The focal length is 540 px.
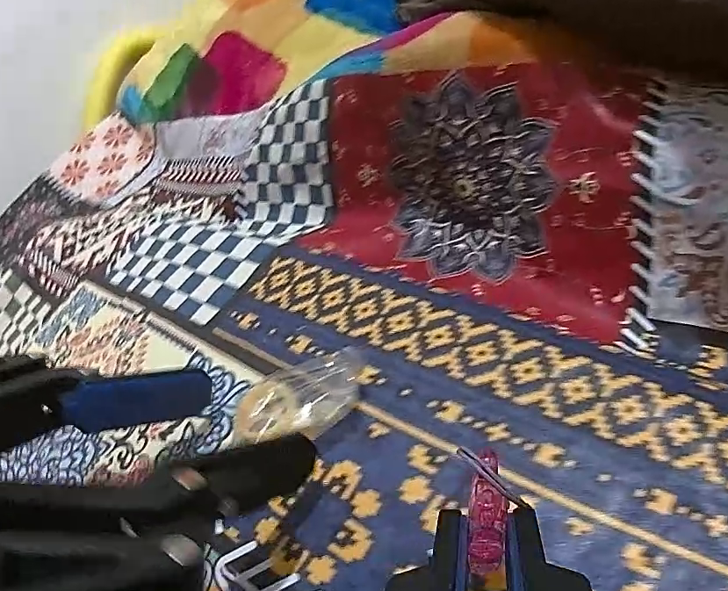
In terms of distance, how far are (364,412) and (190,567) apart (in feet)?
0.329

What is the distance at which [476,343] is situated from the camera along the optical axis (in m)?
0.185

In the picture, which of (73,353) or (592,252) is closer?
(592,252)

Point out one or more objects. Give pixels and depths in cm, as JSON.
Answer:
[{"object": "pink wrapper", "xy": [484, 516], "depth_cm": 12.4}]

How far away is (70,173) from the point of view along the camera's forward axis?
624 millimetres

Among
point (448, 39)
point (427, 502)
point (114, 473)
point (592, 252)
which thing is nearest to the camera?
point (427, 502)

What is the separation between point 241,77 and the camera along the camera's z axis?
51.5 cm

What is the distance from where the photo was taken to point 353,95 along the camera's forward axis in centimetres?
32.0

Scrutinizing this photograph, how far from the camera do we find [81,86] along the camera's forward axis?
110.5 centimetres

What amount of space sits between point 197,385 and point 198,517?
84mm

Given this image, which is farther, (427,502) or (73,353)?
(73,353)

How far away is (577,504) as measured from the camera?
132mm

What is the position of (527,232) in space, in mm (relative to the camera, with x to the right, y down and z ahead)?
(80, -33, 261)

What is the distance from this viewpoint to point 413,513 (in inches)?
5.83

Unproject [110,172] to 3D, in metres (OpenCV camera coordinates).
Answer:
(-0.325, -0.165, 0.626)

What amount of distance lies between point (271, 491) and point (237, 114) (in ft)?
1.414

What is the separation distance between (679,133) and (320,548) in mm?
212

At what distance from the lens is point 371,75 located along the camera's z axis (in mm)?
304
